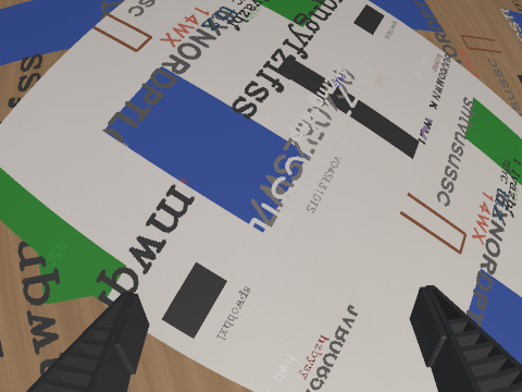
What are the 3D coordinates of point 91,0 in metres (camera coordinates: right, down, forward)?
(-0.089, -0.099, 0.151)

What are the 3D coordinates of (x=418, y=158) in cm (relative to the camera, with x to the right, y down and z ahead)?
(7.4, -1.8, 15.9)

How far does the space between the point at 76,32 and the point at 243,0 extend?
86mm

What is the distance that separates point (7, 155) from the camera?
121mm

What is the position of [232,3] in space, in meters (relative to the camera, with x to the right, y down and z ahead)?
(-0.016, -0.099, 0.166)

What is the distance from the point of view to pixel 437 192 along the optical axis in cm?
15.5

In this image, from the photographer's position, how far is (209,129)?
0.142 meters

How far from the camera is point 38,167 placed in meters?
0.122

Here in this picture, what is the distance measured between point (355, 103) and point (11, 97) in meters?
0.158

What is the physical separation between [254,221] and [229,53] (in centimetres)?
7.8

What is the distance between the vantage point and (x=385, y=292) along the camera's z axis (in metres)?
0.135

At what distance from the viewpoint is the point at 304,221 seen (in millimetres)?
137

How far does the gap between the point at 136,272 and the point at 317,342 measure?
70 millimetres

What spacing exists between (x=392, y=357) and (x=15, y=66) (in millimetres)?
207

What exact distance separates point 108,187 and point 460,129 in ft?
0.571

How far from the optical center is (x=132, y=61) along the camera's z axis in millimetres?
144

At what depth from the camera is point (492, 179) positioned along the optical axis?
0.545 ft

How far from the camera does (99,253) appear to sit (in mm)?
118
